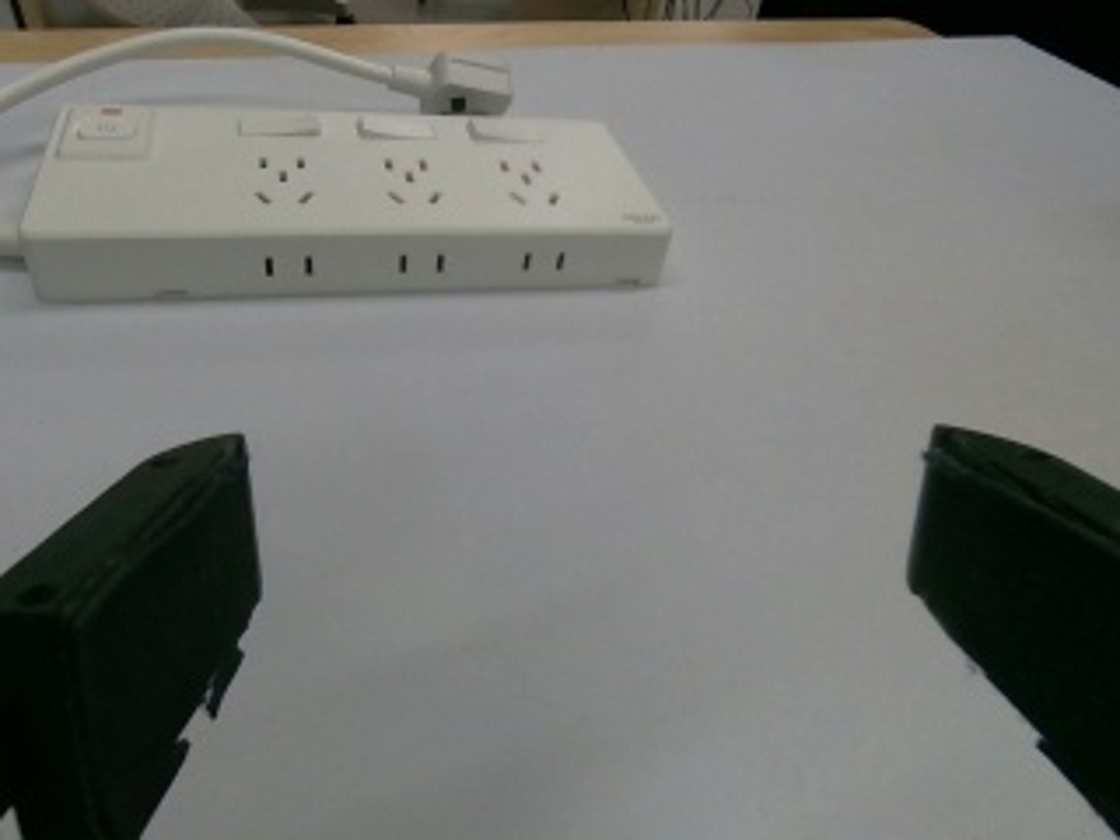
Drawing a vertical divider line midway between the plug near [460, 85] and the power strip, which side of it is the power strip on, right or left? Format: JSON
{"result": "left"}
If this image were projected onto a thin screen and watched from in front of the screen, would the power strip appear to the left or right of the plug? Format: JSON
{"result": "left"}
